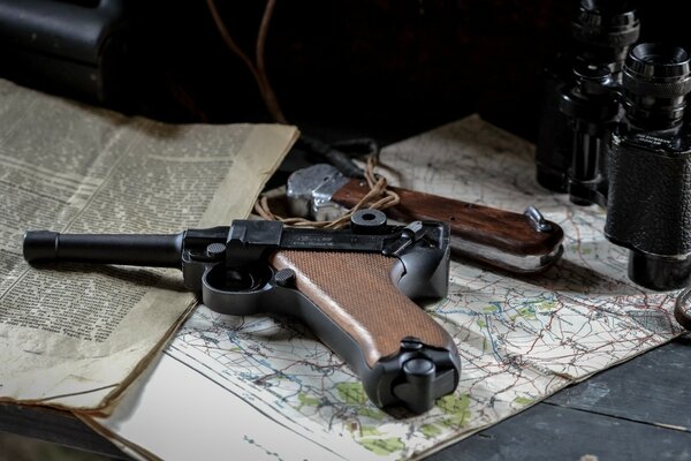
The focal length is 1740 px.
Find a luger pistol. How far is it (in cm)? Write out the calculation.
Location: (311, 289)
Edges: (31, 231), (453, 341)
Apparent size = sqrt((453 - 31)^2 + (341 - 231)^2) = 436 px
True size ≈ 22.4 cm
Depth = focal length * true size / apparent size = 1740 * 22.4 / 436 = 89.4 cm
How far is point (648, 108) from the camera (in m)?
0.878
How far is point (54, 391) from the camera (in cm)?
84.4
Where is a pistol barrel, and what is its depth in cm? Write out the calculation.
Location: (105, 248)
Edges: (24, 246), (181, 250)
Apparent size = sqrt((181 - 24)^2 + (250 - 246)^2) = 157 px
True size ≈ 8.4 cm
Depth = focal length * true size / apparent size = 1740 * 8.4 / 157 = 93.1 cm
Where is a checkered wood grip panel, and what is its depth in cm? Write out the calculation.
Location: (362, 299)
Edges: (276, 252), (447, 347)
Apparent size = sqrt((447 - 276)^2 + (347 - 252)^2) = 196 px
True size ≈ 9.7 cm
Depth = focal length * true size / apparent size = 1740 * 9.7 / 196 = 86.1 cm
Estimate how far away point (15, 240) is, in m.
0.970
